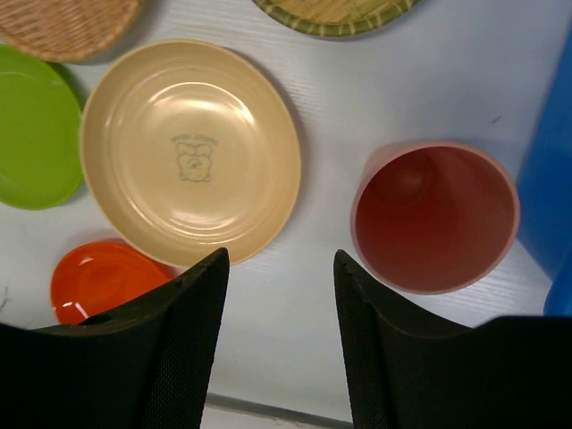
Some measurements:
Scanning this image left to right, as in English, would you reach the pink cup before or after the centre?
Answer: After
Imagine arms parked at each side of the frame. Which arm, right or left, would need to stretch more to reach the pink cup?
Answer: Left
